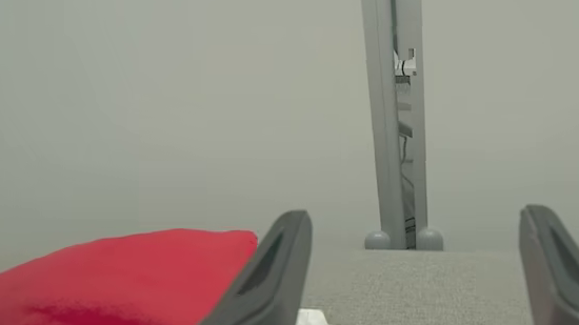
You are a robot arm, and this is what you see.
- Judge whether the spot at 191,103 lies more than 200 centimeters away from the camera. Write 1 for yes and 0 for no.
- 0
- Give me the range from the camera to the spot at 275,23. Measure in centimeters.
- 69.3 centimeters
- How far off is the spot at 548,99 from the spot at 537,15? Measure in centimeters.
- 10.6 centimeters
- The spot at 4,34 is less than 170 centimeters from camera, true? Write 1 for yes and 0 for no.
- 1
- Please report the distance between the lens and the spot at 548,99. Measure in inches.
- 24.0 inches
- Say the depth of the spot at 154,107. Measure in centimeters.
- 78.3 centimeters
